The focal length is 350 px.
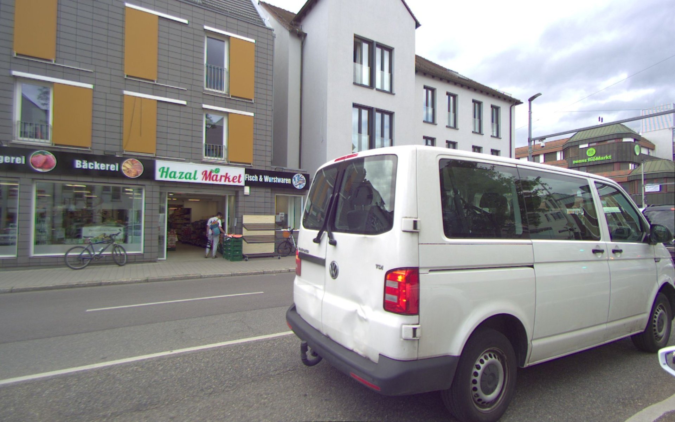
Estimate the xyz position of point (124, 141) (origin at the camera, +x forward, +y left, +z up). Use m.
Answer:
(11.30, 7.04, 2.27)

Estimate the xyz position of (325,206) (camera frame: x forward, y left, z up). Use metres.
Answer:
(2.78, 0.11, 0.05)

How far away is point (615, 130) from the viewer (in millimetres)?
52375

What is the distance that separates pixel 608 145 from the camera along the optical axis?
174 ft

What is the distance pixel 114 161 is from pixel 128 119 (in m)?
1.41

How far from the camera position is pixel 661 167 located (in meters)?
43.2

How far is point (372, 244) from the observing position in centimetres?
227

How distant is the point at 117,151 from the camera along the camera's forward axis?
11253 mm

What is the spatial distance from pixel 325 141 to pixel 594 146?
56766mm

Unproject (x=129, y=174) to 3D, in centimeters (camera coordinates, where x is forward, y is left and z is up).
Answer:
(1141, 693, 123)

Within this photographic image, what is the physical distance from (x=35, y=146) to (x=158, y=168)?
3210mm

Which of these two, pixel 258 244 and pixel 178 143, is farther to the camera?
pixel 258 244

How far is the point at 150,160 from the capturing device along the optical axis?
38.3ft

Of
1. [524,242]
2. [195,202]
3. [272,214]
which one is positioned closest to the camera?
[524,242]

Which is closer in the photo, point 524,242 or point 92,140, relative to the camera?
point 524,242

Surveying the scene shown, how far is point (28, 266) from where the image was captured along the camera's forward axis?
32.0ft

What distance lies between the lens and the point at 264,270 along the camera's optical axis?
32.7ft

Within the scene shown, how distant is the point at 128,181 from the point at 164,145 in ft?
5.28

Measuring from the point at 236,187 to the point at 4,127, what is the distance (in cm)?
667

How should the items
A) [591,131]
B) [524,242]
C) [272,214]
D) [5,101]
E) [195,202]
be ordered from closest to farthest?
[524,242] → [5,101] → [272,214] → [195,202] → [591,131]

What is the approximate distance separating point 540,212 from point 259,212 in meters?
11.2

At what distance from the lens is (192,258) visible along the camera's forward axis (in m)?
11.9
